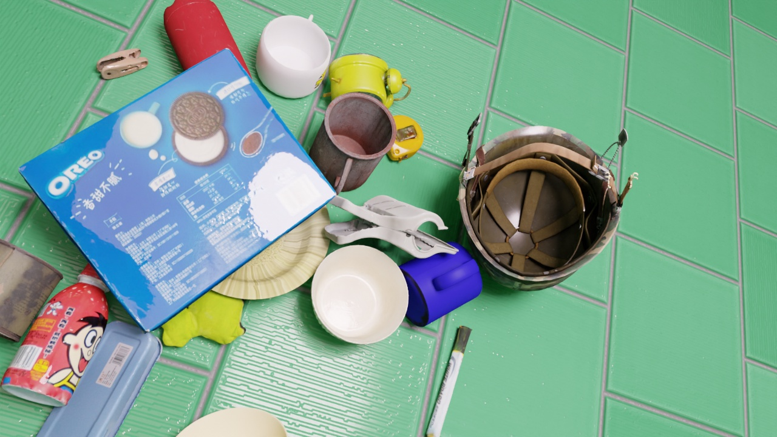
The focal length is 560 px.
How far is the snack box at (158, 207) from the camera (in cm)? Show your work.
Endpoints: (83, 255), (276, 111)
True size ≈ 24.9 cm
Apparent size = sqrt((276 - 83)^2 + (255 - 111)^2) = 241 px
Distance = focal length * true size / apparent size = 560 * 24.9 / 241 = 57.9 cm
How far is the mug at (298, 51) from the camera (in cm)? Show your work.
Endpoints: (293, 15), (293, 98)
True size ≈ 11.2 cm
Apparent size = 98 - 15 = 83 px
Distance = focal length * true size / apparent size = 560 * 11.2 / 83 = 75.6 cm
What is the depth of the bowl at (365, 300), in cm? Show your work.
Endpoints: (359, 245), (360, 344)
True size ≈ 11.8 cm
Apparent size = sqrt((360 - 359)^2 + (344 - 245)^2) = 99 px
Distance = focal length * true size / apparent size = 560 * 11.8 / 99 = 66.7 cm
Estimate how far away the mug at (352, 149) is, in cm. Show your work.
Endpoints: (379, 100), (323, 174)
True size ≈ 11.7 cm
Apparent size = sqrt((379 - 323)^2 + (174 - 100)^2) = 93 px
Distance = focal length * true size / apparent size = 560 * 11.7 / 93 = 70.5 cm
